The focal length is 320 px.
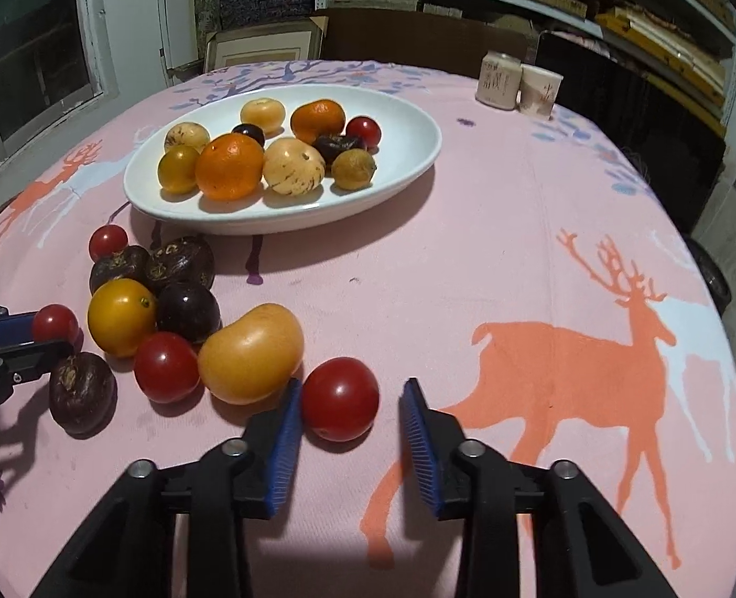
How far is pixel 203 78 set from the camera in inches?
20.06

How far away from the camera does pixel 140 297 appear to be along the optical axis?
0.394 feet

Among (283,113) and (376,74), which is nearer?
(283,113)

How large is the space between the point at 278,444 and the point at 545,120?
560 mm

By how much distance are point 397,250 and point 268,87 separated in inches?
16.54

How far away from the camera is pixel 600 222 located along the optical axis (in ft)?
0.74

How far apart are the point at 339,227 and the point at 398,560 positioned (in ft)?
0.59

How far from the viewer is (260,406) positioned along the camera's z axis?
4.86 inches

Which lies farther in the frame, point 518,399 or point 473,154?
point 473,154

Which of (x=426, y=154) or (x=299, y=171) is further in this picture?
(x=426, y=154)

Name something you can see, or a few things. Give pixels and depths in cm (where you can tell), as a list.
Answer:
- orange loquat (251, 354): 10.4 cm
- red cherry tomato (55, 322)
- white oval plate (406, 169)

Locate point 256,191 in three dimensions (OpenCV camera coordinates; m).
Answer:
(-0.077, -0.076, 0.207)

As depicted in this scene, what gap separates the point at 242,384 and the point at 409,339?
78mm

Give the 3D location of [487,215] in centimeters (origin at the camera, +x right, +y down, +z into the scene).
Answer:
(8.6, -6.0, 21.6)

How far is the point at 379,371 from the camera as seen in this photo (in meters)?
0.14

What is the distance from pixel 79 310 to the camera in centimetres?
14.6

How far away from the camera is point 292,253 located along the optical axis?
18.1cm

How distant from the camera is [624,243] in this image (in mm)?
210
